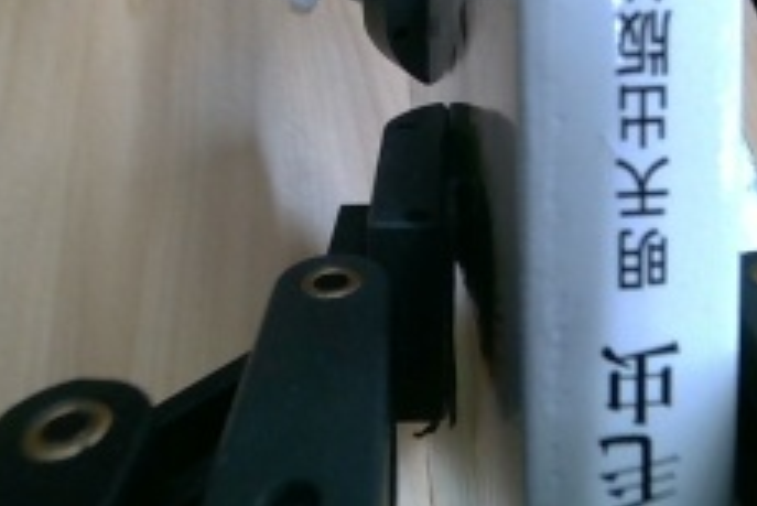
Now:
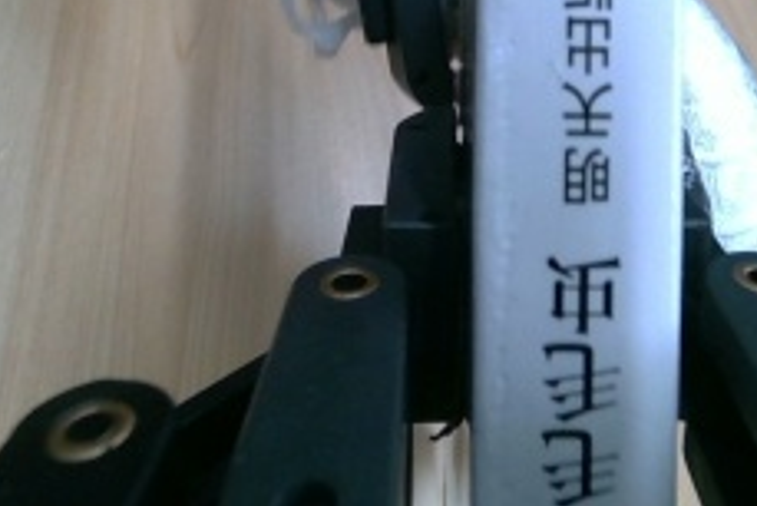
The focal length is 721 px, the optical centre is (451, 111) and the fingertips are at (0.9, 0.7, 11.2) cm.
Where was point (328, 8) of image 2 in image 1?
out of view
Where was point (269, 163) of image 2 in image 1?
[231, 132]
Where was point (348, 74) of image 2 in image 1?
[321, 34]
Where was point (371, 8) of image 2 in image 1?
out of view
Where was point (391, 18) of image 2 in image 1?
out of view
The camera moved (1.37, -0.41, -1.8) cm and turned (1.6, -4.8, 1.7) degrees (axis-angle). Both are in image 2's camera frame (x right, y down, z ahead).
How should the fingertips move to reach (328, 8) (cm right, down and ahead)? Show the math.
Same point in image 1: out of view, so can't triangulate
Estimated depth ≈ 17.3 cm
Right of the camera = (x − centre x) × depth / focal length = (328 − 451) × 17.3 / 721 = -3.0 cm
Down from the camera = (y − centre y) × depth / focal length = (8 − 111) × 17.3 / 721 = -2.5 cm
From the fingertips = (right, down, depth) − fingertips = (-3.0, -2.5, 17.3) − (0.9, 0.7, 11.2) = (-3.9, -3.2, 6.1) cm
Between the fingers? no
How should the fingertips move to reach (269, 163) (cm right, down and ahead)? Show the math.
Same point in image 1: (231, 132)
Lens distortion: small
Without the rotation = (231, 132) rotated by (-1.6, 4.8, -1.7) degrees = (296, 157)
Disparity in x = 296 − 269 = 27 px
Pixels from centre = 296 − 451 = -155 px
Depth = (focal length × move right − pixels from centre × move ahead) / disparity = (721 × 1.37 − (-155) × (-1.8)) / 27 = (987.77 − 279) / 27 = 708.77 / 27 = 26.3 cm
Right of the camera = (x − centre x) × depth / focal length = (269 − 451) × 26.3 / 721 = -6.6 cm
Down from the camera = (y − centre y) × depth / focal length = (163 − 111) × 26.3 / 721 = 1.9 cm
From the fingertips = (right, down, depth) − fingertips = (-6.6, 1.9, 26.3) − (0.9, 0.7, 11.2) = (-7.5, 1.2, 15.1) cm
Between the fingers? no
